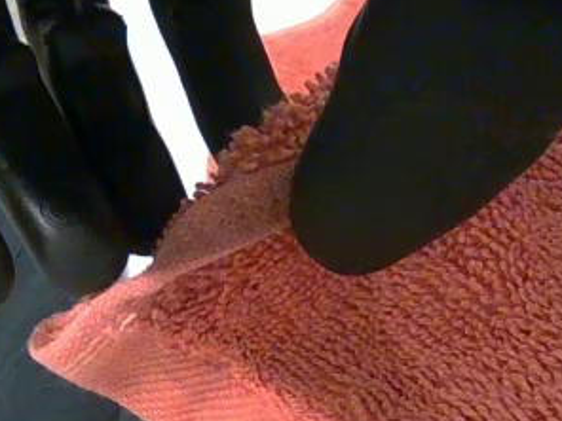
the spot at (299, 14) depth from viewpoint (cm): 32.2
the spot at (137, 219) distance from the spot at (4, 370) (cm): 15.0
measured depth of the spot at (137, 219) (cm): 13.3
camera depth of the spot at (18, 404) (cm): 23.8
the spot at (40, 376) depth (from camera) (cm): 24.5
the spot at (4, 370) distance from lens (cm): 25.2
